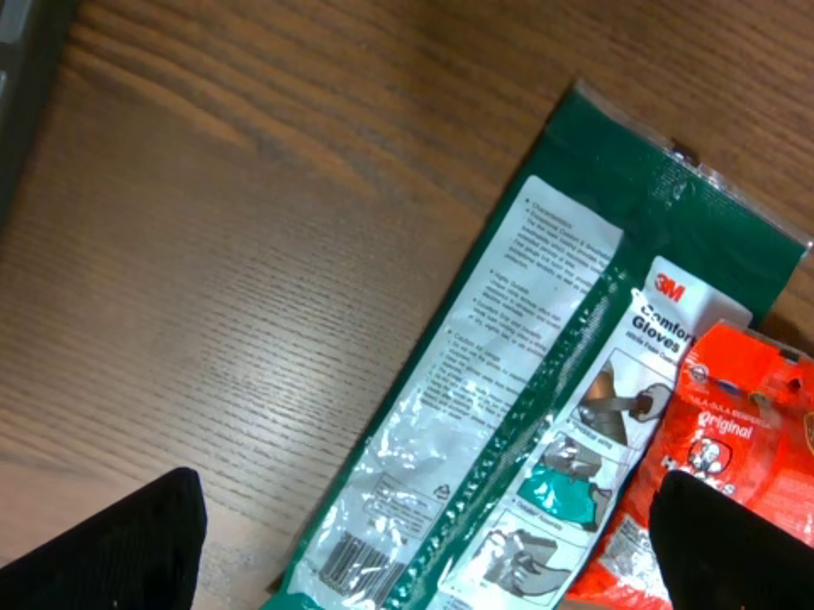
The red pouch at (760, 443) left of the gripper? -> no
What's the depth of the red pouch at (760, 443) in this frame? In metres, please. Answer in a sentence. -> The image puts the red pouch at (760, 443) at a depth of 0.248 m.
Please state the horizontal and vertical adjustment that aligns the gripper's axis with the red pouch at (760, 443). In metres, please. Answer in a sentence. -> To center the red pouch at (760, 443) on the tool axis, the gripper moves 0.153 m to the right and 0.093 m down.
